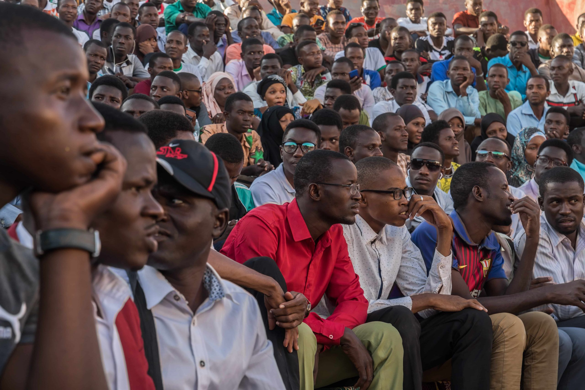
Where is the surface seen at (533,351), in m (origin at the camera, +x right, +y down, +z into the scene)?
(1.39, 0.90, 3.48)

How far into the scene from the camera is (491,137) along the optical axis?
7270 millimetres

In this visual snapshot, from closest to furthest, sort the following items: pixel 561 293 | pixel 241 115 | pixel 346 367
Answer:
pixel 346 367
pixel 561 293
pixel 241 115

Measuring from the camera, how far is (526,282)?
3.89 meters

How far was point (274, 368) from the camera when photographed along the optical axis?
206 centimetres

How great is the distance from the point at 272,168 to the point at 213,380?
3736 millimetres

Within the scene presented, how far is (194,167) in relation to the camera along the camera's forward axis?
182cm

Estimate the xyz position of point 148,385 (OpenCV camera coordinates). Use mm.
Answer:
(-344, 456, 1447)

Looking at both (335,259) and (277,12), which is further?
(277,12)

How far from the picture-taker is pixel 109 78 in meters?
4.99

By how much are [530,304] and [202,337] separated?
2.52 m

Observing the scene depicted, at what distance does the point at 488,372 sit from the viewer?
3186 mm

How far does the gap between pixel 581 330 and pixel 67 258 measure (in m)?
3.58

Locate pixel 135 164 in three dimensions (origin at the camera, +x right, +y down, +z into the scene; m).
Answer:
(-0.35, -0.07, 1.35)

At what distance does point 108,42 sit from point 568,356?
21.5 feet

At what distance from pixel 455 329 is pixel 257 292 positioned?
136 centimetres

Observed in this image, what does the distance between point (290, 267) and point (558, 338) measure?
1.67 meters

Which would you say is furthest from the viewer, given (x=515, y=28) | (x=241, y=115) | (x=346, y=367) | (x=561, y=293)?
(x=515, y=28)

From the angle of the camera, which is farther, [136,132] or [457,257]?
[457,257]

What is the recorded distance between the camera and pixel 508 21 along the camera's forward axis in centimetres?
1437

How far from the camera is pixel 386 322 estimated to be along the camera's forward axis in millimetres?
3113

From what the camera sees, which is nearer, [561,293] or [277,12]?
[561,293]

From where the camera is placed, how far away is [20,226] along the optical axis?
128cm
